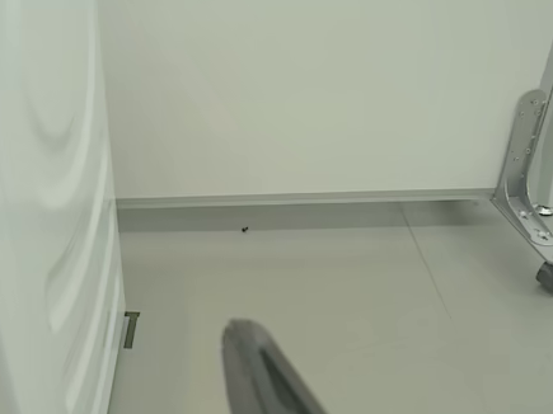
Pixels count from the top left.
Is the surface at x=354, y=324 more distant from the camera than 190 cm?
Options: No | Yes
No
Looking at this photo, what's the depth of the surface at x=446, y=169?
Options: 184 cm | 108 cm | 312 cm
108 cm
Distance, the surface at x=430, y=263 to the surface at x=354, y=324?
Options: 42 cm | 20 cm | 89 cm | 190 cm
20 cm
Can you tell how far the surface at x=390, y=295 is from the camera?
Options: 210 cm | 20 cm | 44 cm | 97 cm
97 cm
